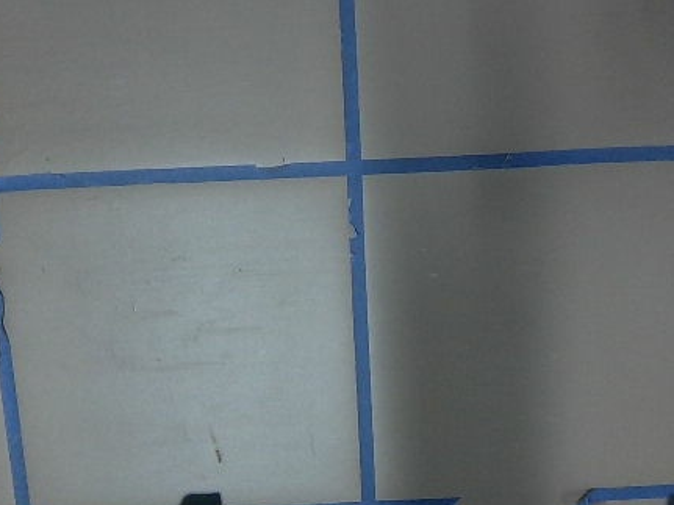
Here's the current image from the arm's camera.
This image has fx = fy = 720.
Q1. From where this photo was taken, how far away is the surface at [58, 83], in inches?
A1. 18.7 inches.

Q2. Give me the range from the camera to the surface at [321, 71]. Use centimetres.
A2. 46.7 centimetres.

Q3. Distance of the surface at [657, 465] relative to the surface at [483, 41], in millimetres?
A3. 319 millimetres.

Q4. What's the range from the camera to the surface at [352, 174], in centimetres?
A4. 47.7 centimetres.

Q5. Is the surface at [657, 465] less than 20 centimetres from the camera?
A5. No.

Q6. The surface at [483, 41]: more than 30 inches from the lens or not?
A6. No.

